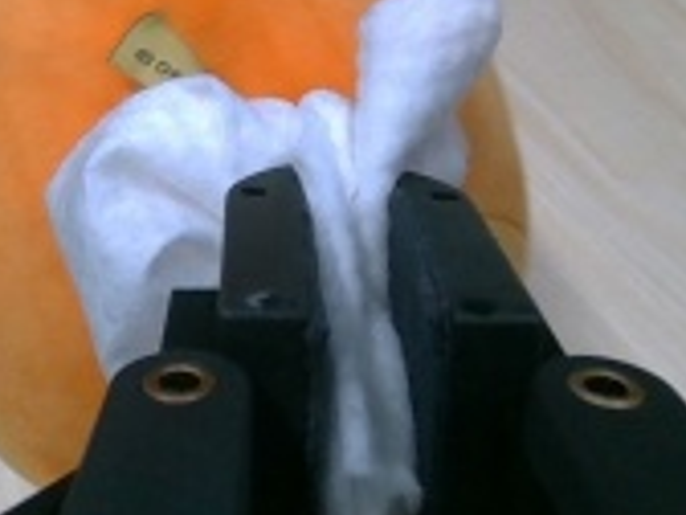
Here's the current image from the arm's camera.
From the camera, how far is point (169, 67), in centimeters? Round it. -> About 12 centimeters
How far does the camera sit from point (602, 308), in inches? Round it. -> About 9 inches
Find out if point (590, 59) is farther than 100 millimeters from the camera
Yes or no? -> Yes
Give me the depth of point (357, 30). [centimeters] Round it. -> About 12 centimeters
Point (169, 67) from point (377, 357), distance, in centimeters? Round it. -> About 6 centimeters
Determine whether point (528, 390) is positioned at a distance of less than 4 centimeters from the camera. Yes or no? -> No
